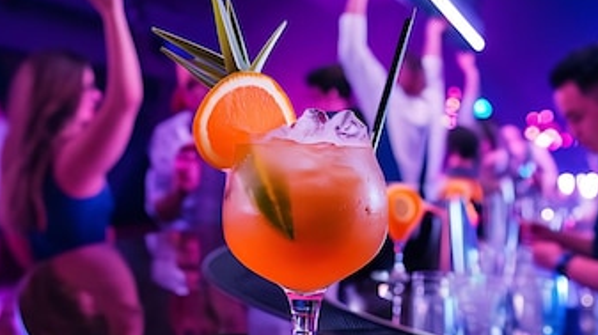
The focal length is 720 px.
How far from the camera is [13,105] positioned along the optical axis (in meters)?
4.73

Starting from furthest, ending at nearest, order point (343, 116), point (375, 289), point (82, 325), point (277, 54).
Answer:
point (277, 54), point (375, 289), point (82, 325), point (343, 116)

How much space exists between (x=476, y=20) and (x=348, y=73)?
166 cm

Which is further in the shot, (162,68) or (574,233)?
(162,68)

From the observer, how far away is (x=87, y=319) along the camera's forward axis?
1.17 metres

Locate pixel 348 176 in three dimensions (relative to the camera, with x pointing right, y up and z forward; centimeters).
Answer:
(5, -1, 73)

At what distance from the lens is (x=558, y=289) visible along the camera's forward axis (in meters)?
1.93

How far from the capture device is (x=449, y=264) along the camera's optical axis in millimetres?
1826

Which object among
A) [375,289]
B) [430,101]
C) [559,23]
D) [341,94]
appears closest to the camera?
[375,289]

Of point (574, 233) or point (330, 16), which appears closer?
point (574, 233)

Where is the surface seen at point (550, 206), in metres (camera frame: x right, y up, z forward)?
(1.05, -0.16, 2.96)

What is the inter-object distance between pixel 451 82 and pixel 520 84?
81 cm

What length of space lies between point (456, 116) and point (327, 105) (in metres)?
5.29

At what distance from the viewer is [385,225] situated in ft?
2.62

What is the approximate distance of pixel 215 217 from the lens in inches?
174

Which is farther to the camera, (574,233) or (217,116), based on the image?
(574,233)

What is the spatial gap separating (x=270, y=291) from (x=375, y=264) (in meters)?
0.48

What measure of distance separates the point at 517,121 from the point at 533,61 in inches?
30.2

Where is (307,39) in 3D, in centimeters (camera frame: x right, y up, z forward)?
(9, 123, 699)

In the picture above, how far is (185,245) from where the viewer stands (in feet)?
7.50

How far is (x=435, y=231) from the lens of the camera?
190 centimetres

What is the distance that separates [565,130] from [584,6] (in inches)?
60.9

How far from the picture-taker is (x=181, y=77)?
16.9ft
